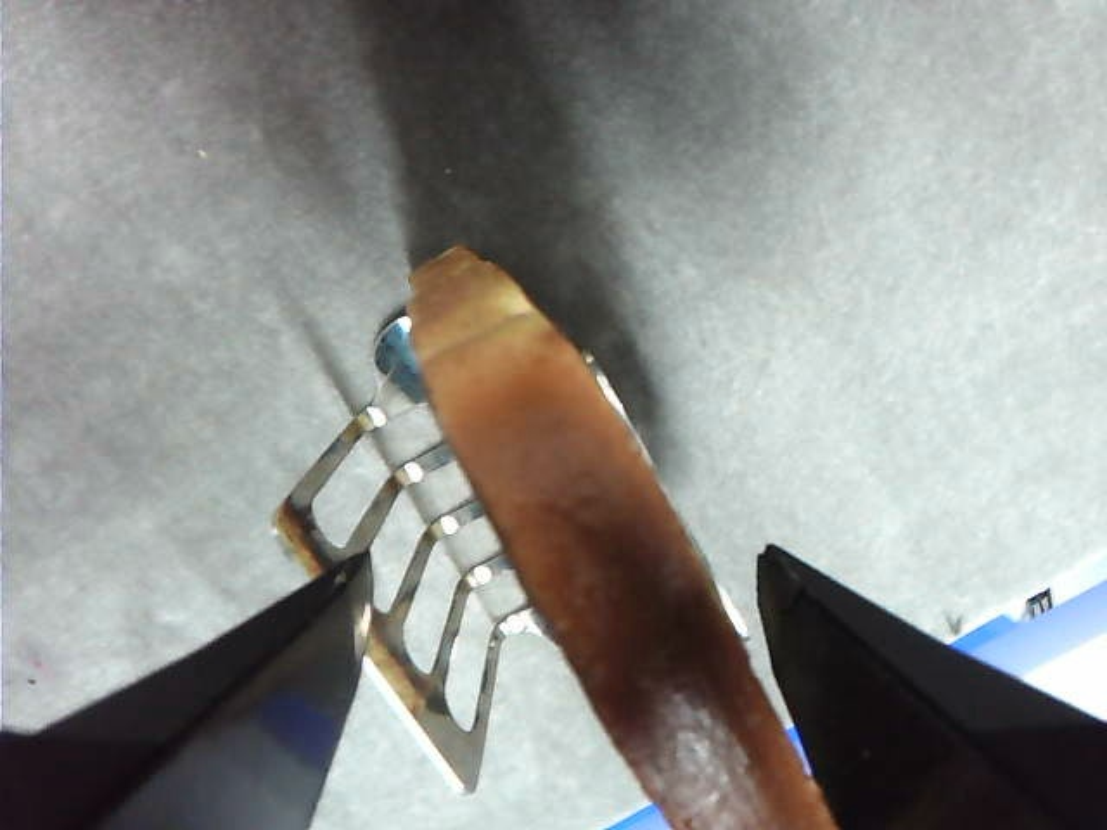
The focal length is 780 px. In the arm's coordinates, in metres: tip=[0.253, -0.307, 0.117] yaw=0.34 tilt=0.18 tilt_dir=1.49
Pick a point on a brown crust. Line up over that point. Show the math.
Brown crust: at (571, 573)
Where the gripper would land: (572, 604)
Error right in the picture ≈ -0.001 m
Error up in the picture ≈ 0.010 m
Picture right, in the arm's axes = (cos(yaw), sin(yaw)) = (cos(0.34), sin(0.34)) = (0.943, 0.333)
Picture up, in the arm's axes = (-sin(yaw), cos(yaw)) = (-0.333, 0.943)
Move = error right × picture right + error up × picture up = -0.001 × (0.943, 0.333) + 0.010 × (-0.333, 0.943) = (-0.004, 0.009) m
New position = tip + move = (0.253, -0.307) + (-0.004, 0.009) = (0.249, -0.298) m
Distance to move = √((-0.004)² + 0.009²) = 0.010 m
Lined up before the move (within 0.02 m)? 0.010 < 0.02, so yes
